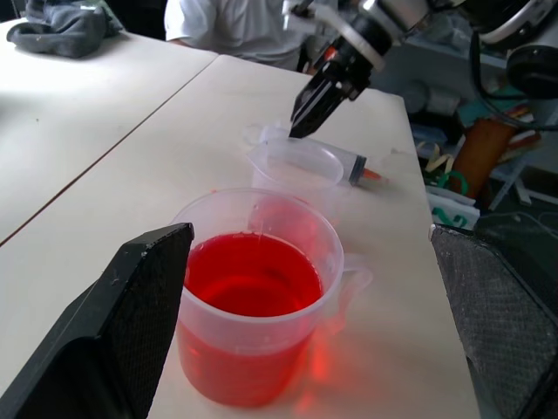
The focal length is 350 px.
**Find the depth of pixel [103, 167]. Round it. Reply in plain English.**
15 inches.

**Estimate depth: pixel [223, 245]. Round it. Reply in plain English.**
It's about 9 inches away.

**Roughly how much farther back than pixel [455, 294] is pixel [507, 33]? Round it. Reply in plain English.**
Looks like 8 inches.

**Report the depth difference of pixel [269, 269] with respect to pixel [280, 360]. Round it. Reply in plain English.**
Around 2 inches deeper.

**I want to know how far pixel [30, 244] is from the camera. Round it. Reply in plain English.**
The camera is 11 inches from pixel [30, 244].

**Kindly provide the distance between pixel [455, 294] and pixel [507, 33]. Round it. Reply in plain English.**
About 13 inches, straight-line.

